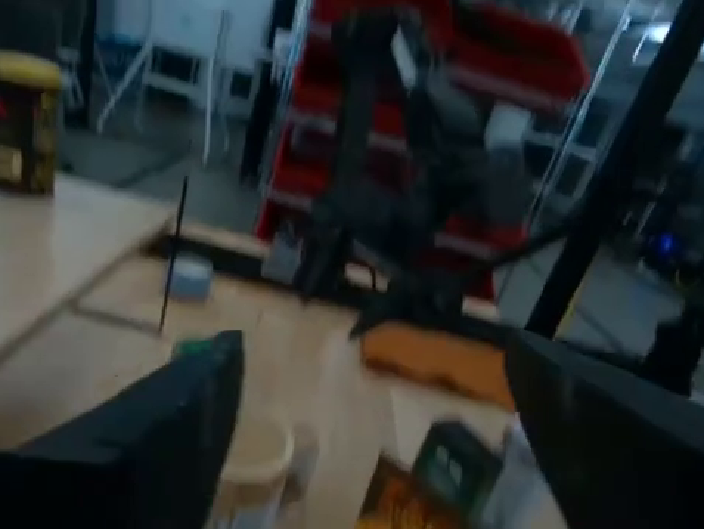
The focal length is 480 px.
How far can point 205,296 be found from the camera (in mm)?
639

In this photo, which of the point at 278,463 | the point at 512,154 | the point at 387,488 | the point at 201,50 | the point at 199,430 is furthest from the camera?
the point at 201,50

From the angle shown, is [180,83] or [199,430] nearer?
[199,430]

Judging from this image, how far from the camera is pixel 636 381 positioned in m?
0.079

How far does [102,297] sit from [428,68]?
0.470 meters

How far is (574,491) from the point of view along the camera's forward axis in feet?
0.273

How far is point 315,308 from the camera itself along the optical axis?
28.12 inches

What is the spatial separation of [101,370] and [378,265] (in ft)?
0.948

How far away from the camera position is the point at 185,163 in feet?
12.925

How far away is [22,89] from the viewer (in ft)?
1.205

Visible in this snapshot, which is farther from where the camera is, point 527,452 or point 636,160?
point 636,160

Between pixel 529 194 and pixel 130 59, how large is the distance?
4.141 meters

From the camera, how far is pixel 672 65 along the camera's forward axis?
0.658m

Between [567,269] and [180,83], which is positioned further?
[180,83]

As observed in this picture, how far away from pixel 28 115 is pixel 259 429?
31.7cm

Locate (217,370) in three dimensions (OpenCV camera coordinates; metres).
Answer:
(-0.024, 0.019, 0.086)

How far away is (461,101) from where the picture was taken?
512 mm

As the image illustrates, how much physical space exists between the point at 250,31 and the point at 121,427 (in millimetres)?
4183

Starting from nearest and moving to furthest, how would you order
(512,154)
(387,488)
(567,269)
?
1. (387,488)
2. (512,154)
3. (567,269)

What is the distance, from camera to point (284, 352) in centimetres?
57.6

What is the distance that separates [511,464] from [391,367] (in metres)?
0.246

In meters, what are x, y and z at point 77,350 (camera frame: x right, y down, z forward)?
(-0.275, 0.086, 0.465)

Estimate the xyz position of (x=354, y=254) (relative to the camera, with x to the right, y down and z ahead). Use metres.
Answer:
(0.003, -0.010, 0.513)
